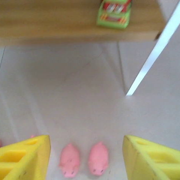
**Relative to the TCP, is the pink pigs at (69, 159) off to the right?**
No.

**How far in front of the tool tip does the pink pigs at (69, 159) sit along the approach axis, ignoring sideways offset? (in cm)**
About 8.3 cm.

